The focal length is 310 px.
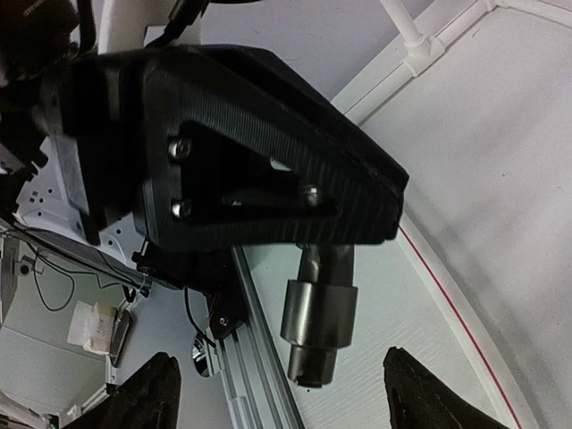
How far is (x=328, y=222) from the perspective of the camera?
0.086 meters

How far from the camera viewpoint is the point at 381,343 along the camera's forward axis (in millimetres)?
277

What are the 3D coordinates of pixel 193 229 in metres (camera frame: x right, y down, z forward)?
(-0.028, 0.005, 0.097)

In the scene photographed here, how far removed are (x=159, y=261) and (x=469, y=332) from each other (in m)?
0.364

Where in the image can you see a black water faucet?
[318,313]

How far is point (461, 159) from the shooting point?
299 millimetres

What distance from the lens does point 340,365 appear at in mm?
296

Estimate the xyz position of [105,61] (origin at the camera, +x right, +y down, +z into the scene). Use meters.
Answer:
(-0.052, -0.046, 0.074)

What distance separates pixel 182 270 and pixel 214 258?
0.222 feet

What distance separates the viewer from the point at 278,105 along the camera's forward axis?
3.08 inches

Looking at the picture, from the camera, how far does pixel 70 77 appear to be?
68mm

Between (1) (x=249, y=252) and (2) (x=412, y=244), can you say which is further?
(1) (x=249, y=252)

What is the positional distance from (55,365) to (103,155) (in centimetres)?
195.1

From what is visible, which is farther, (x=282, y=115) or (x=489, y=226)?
(x=489, y=226)

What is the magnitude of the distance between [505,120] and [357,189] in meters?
0.321

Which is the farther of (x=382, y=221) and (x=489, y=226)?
(x=489, y=226)

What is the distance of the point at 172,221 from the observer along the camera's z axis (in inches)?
3.78

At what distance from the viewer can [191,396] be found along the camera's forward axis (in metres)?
0.423
